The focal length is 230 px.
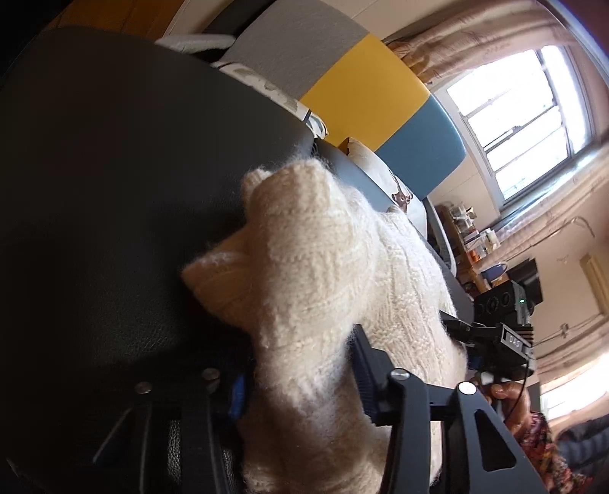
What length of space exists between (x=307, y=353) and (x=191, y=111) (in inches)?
11.98

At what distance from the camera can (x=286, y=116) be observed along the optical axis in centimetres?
37.4

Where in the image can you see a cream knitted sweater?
[324, 266]

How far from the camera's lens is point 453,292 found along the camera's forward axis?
2.024 ft

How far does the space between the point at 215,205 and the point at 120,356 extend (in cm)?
14.4

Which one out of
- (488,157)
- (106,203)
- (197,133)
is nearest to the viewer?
(106,203)

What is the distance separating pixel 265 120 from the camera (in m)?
0.32

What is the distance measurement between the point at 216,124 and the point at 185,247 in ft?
0.62

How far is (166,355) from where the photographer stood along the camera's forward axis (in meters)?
0.12

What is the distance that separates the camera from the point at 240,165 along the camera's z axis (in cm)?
23.6

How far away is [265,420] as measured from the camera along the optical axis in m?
0.09

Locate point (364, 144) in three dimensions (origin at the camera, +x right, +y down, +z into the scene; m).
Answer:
(0.263, -0.528, 0.890)

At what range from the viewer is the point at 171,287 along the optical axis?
0.457ft

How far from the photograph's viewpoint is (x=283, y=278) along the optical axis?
97 millimetres

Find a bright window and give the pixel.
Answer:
(533,114)

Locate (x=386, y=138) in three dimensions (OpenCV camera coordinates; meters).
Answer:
(0.362, -0.558, 0.863)

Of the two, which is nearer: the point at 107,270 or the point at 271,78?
the point at 107,270

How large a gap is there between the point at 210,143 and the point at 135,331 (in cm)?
21.0

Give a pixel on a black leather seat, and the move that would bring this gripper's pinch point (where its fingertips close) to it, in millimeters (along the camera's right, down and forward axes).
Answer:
[114,171], offset (-157, -115, 7)

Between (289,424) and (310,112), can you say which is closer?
(289,424)
